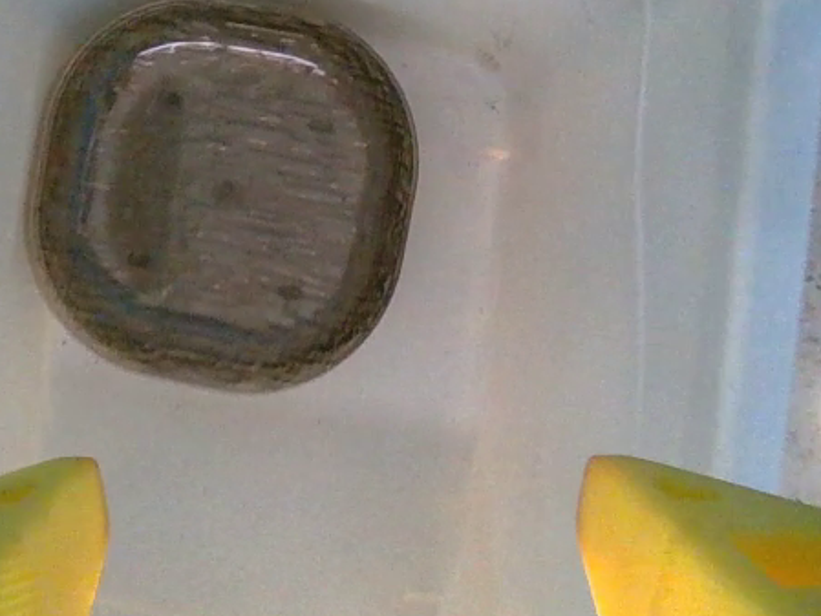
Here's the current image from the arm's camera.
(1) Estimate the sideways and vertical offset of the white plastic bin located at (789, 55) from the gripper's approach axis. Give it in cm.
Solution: The gripper should go 9.8 cm right and 3.8 cm up.
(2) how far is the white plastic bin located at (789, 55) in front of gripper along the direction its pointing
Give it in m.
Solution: Close to 0.086 m.
